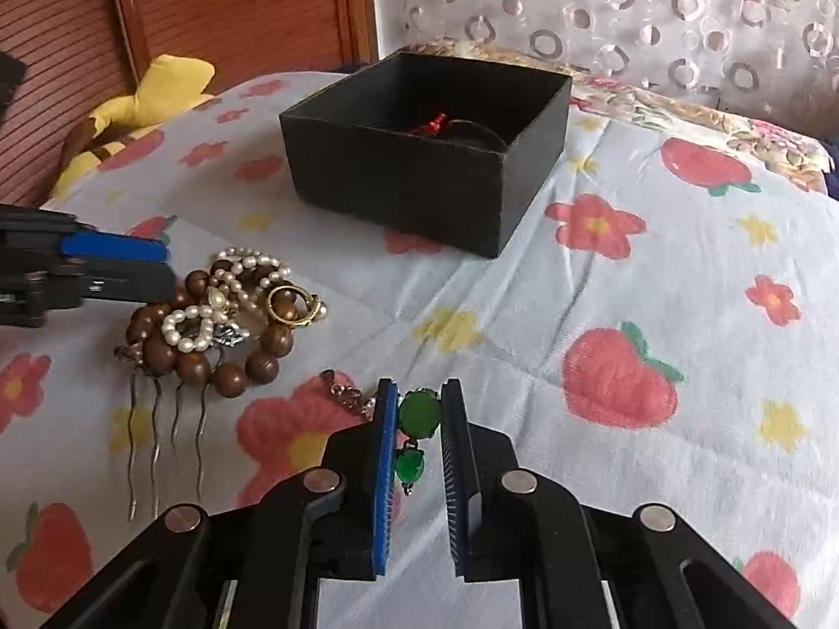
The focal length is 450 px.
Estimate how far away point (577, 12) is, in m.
1.635
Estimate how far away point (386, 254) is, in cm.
21.9
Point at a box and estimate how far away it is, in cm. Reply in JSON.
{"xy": [354, 155], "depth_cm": 21.1}
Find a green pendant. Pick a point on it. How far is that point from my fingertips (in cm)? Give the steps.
Where the fingertips would meet: pixel (422, 407), depth ≈ 12.9 cm
Green pendant: pixel (419, 415), depth ≈ 11.4 cm
Forward = object depth − fingertip depth = 11.4 − 12.9 = -1.5 cm
Right of the fingertips ≈ -0.1 cm
Down from the fingertips ≈ -0.2 cm
Total distance = √(forward² + right² + down²) = √((-1.5)² + (-0.1)² + (-0.2)²) = 1.5 cm
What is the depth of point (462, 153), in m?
0.181
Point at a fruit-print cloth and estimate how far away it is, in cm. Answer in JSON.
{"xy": [685, 330], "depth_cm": 17.1}
